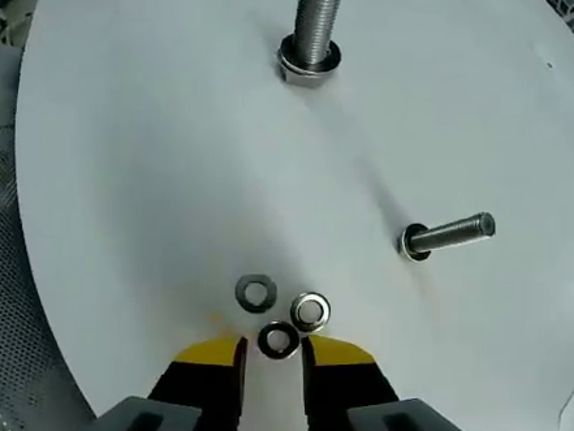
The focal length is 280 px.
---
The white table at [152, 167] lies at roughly 13.5 cm from the camera.
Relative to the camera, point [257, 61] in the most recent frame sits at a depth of 15.3 cm.
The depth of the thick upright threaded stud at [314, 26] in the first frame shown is 11.0 cm.
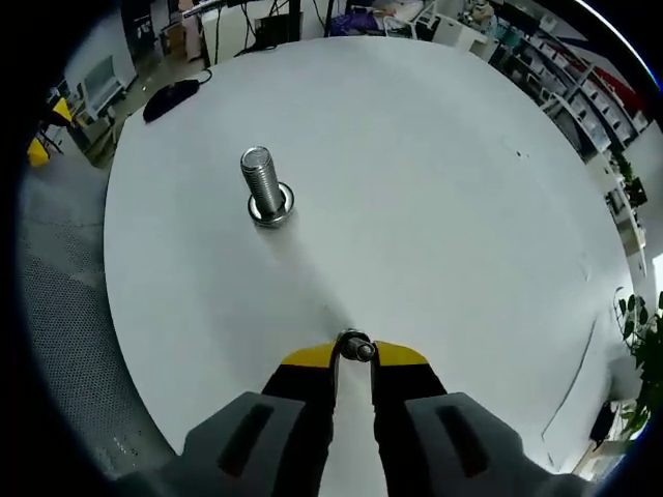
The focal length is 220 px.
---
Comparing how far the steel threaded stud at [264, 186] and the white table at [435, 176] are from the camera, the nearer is the steel threaded stud.
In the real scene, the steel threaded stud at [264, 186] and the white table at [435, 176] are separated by 16.8 cm, point to point.
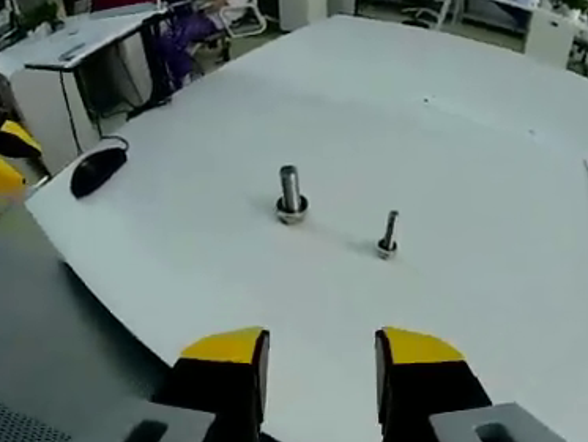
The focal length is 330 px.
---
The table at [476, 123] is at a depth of 51.1 cm.
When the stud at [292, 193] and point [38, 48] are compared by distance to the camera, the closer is the stud at [292, 193].
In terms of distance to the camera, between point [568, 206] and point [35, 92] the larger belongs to point [35, 92].
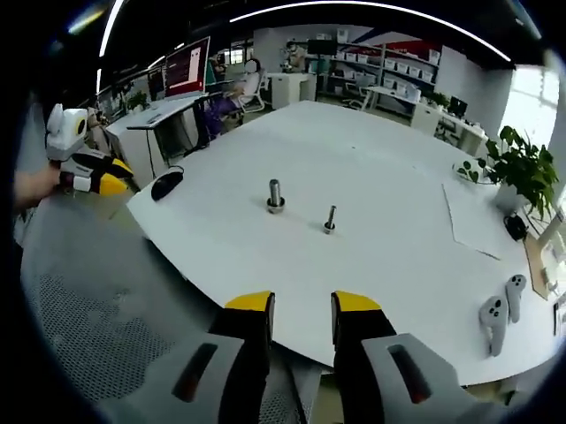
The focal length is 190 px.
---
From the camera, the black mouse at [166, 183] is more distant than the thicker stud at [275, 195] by 7.8 cm.
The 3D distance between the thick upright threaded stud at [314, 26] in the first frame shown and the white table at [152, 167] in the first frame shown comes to 11.1 cm.
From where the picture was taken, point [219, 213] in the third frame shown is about 39.9 cm away.
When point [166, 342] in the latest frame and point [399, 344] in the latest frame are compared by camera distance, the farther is point [166, 342] in the latest frame.
